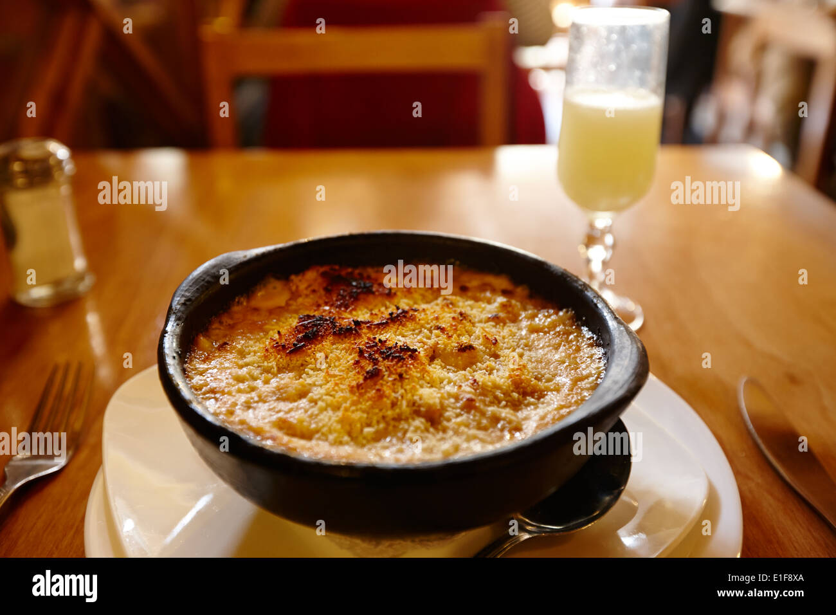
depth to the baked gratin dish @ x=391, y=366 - 36 centimeters.
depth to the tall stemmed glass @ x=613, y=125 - 54 centimeters.
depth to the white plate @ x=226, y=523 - 35 centimeters.
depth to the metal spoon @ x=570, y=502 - 35 centimeters.
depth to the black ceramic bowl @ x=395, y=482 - 30 centimeters.
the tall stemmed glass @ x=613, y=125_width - 5 centimeters.
